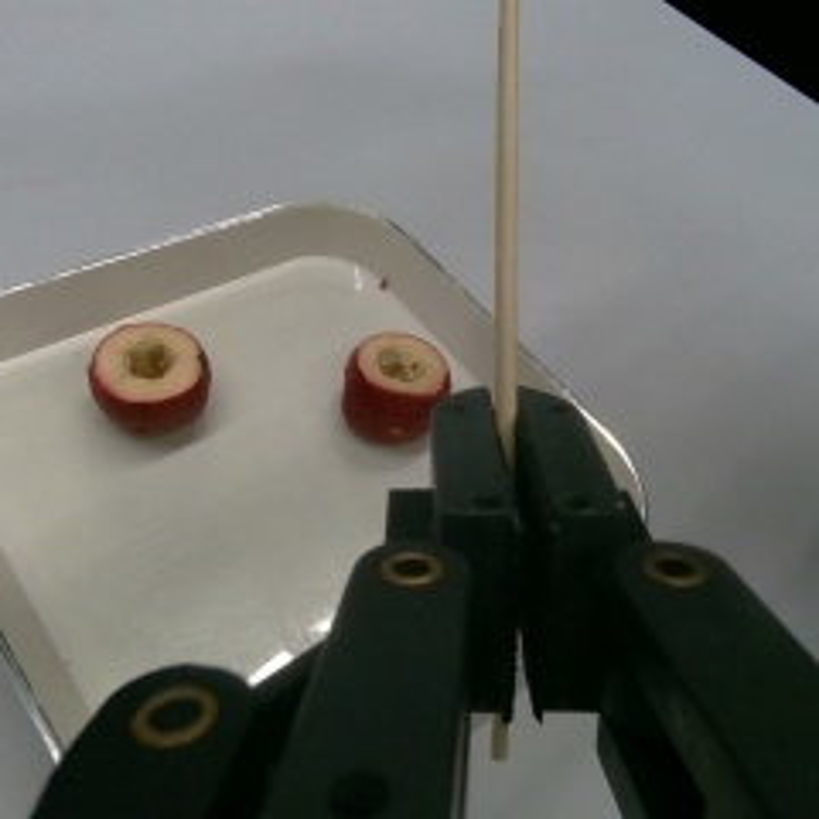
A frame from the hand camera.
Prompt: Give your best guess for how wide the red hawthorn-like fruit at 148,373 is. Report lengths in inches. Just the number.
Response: 1.1

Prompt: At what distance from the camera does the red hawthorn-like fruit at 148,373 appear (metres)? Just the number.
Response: 0.193

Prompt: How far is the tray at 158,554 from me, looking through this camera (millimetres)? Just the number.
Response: 174

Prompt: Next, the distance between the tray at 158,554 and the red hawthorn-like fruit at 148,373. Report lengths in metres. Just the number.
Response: 0.048

